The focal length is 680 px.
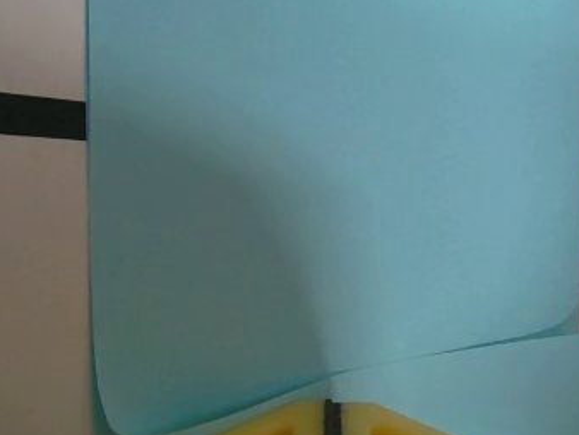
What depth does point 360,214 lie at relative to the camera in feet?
0.316

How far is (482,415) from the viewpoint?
120mm

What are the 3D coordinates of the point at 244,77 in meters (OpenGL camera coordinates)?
(-0.005, 0.017, -0.082)

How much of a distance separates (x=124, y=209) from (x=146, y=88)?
0.044ft

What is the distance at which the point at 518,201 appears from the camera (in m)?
0.120

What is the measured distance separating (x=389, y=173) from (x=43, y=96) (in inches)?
1.97

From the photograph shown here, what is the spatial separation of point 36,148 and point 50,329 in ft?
0.062

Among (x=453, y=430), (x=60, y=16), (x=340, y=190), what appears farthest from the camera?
(x=453, y=430)

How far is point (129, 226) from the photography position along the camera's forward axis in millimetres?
76

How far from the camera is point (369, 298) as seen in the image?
0.327 feet

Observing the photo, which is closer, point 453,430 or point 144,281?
point 144,281

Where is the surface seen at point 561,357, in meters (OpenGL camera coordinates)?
(0.054, -0.028, -0.134)

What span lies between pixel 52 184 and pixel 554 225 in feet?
0.310

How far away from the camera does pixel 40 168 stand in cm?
6.9

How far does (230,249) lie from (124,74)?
0.025m

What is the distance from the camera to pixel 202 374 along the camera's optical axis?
84 millimetres

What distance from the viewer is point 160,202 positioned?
3.06 inches

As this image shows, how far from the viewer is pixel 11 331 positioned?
7.0cm

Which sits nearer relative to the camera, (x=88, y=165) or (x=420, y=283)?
(x=88, y=165)

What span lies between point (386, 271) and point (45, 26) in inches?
2.28

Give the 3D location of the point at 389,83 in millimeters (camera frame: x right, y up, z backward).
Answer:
(14, 19, -96)

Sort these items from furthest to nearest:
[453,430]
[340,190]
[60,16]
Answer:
[453,430]
[340,190]
[60,16]

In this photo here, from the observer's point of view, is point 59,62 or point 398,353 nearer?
point 59,62
